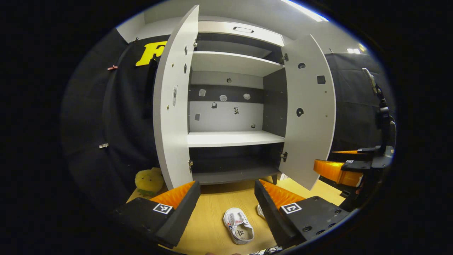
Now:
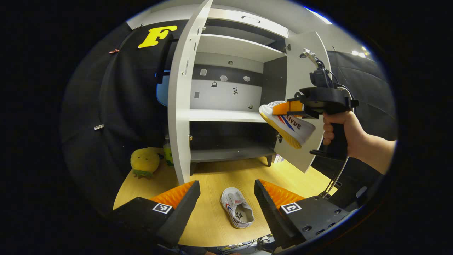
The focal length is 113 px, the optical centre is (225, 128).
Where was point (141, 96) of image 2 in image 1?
[143, 117]
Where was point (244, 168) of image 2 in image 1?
[248, 188]
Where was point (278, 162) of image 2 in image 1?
[284, 179]
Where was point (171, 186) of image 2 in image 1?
hidden
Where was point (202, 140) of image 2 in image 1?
[205, 163]
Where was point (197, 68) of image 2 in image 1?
[195, 89]
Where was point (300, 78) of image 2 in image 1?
[301, 90]
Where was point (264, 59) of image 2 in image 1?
[263, 73]
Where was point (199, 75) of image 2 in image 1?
[198, 96]
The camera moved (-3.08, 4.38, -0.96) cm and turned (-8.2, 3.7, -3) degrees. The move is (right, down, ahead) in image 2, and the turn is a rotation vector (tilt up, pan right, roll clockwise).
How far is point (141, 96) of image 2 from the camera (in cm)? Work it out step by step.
Match in image 1: (143, 117)
Lens distortion: too large to triangulate
Depth ≈ 58.9 cm
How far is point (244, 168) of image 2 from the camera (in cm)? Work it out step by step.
Match in image 1: (248, 188)
Lens distortion: too large to triangulate
Depth ≈ 59.4 cm
